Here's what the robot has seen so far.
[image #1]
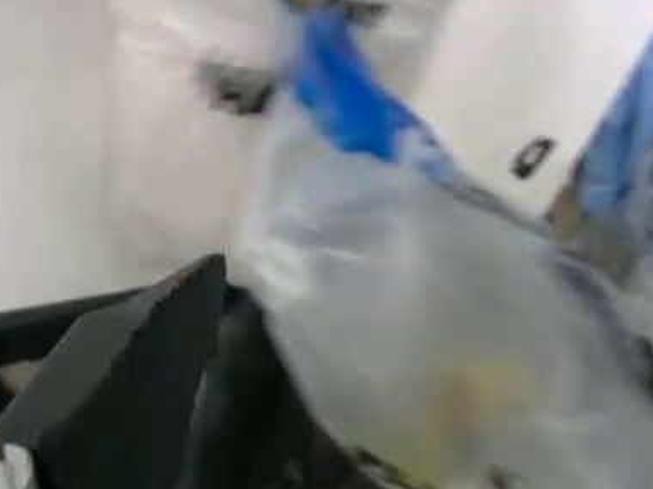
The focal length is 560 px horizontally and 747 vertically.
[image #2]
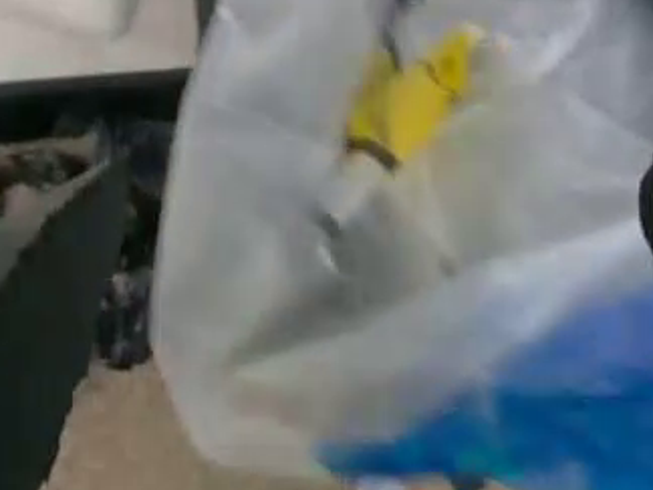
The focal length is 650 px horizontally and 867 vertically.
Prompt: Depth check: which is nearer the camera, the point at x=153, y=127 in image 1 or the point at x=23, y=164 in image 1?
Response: The point at x=153, y=127 in image 1 is nearer.

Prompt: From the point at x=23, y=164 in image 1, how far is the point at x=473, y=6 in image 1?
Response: That's roughly 0.369 m.

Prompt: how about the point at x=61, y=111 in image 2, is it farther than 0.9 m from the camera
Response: no

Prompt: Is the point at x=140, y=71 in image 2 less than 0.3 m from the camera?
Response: no

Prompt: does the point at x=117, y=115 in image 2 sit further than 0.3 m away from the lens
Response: yes

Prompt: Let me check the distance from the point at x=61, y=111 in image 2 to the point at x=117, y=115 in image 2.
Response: Looks like 0.050 m.

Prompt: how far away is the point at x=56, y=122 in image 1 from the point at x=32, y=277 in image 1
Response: I get 0.126 m.

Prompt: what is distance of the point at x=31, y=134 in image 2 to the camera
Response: 0.546 m.

